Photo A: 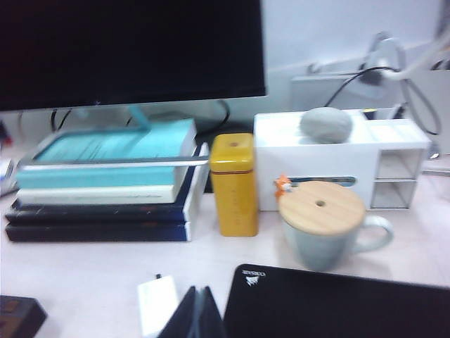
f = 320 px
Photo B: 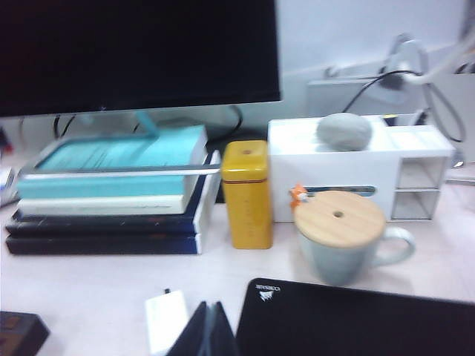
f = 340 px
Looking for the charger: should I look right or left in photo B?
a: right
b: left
b: left
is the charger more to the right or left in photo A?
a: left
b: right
a: left
